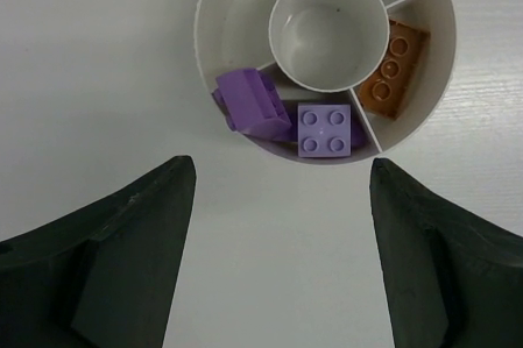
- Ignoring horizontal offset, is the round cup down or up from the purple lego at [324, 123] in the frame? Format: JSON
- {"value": "up"}
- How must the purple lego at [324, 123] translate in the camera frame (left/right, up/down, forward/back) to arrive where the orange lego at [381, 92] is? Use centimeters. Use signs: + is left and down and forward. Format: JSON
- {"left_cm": -4.1, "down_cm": -2.1, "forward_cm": 4.2}
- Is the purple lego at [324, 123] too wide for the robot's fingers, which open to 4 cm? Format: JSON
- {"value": false}
